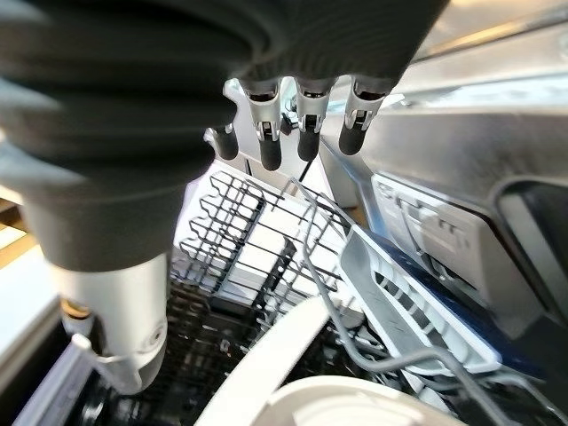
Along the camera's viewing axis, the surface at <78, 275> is 6.9 centimeters out.
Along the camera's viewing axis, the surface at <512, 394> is 13.3 centimeters out.
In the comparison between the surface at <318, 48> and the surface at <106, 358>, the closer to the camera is the surface at <318, 48>.
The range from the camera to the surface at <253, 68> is 7.3 centimeters.
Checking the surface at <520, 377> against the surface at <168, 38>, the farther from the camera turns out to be the surface at <520, 377>.
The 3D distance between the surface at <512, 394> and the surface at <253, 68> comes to 18.2 centimeters.
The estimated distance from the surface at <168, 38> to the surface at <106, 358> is 9.2 centimeters.
